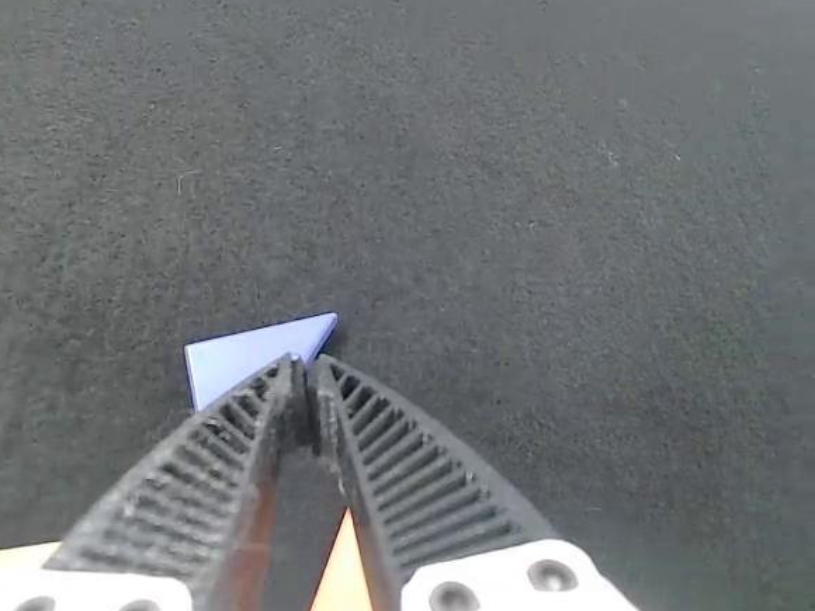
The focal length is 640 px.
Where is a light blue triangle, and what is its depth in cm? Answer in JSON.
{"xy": [222, 361], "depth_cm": 19.0}
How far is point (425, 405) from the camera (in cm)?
19.6
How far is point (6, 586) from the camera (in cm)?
7.4
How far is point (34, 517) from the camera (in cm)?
17.4
